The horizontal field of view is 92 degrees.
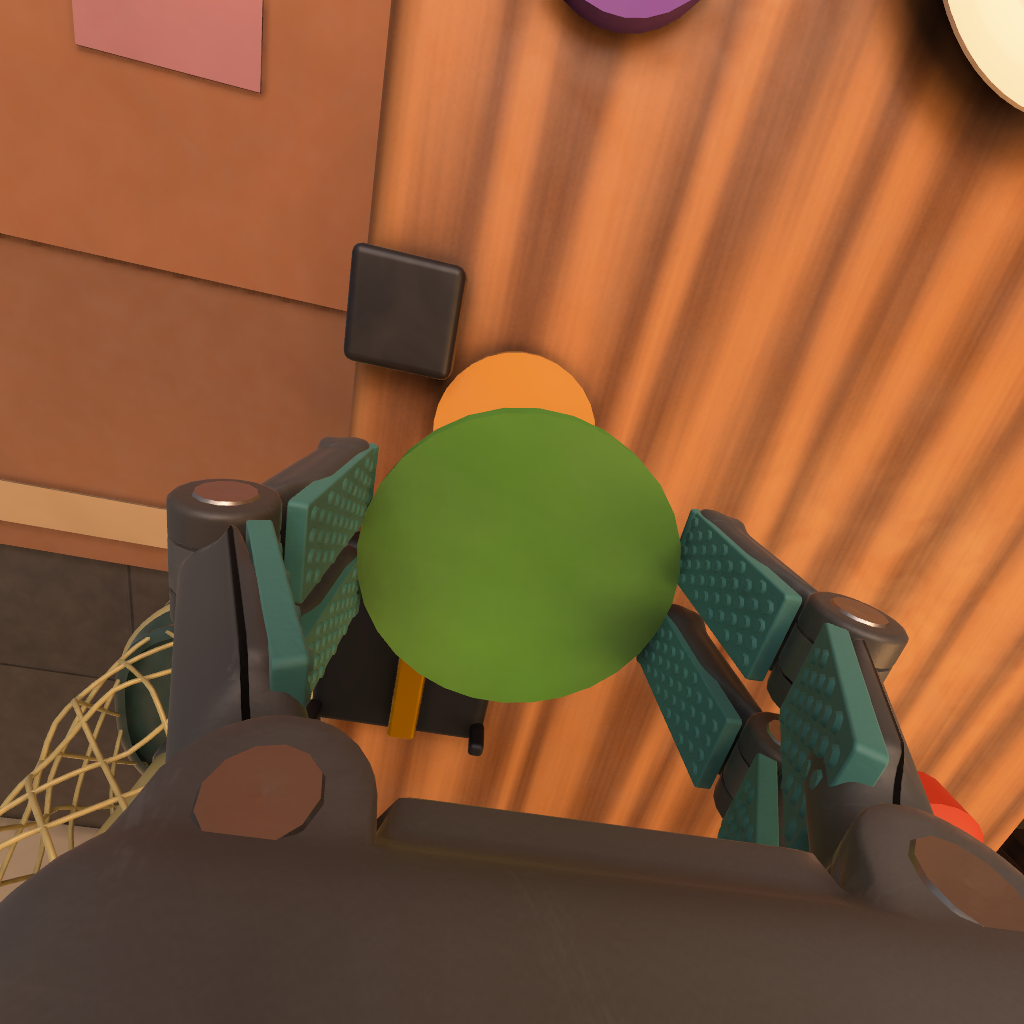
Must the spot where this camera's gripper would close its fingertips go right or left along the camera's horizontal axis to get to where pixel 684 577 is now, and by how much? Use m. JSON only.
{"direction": "right", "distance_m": 0.043}

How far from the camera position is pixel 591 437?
11.8 cm

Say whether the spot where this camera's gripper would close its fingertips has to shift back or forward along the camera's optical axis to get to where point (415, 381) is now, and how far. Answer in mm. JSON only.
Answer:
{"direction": "forward", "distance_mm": 144}

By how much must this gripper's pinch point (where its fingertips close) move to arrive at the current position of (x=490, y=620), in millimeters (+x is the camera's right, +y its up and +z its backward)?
(-8, -12, -8)

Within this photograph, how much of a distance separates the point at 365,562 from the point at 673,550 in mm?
81

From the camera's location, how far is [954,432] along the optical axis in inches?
11.43

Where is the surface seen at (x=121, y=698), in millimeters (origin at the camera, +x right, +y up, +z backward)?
(-847, -405, -1069)

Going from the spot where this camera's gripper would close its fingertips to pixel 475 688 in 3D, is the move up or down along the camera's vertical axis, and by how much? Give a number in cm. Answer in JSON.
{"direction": "down", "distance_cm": 3.4}

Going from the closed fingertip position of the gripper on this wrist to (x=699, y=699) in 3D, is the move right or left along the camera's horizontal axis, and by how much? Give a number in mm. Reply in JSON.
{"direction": "right", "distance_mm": 41}

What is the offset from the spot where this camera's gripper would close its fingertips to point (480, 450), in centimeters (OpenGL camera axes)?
(-1.0, 3.2, 0.9)

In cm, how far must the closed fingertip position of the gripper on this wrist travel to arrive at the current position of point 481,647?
2.6

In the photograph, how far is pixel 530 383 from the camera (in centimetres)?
26.2

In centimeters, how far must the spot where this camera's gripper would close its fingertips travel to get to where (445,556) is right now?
2.1

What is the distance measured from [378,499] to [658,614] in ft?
0.267

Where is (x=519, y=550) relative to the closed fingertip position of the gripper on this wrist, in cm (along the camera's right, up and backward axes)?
(0.0, 0.7, -0.1)

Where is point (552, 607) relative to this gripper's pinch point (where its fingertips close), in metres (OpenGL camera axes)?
(0.009, -0.009, -0.007)

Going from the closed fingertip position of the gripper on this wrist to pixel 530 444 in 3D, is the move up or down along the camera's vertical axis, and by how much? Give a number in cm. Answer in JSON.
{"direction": "up", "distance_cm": 3.4}

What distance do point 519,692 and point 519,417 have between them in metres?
0.081

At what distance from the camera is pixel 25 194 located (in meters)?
0.902

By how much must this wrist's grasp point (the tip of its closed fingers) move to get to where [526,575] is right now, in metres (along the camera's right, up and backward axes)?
(0.002, 0.001, -0.003)
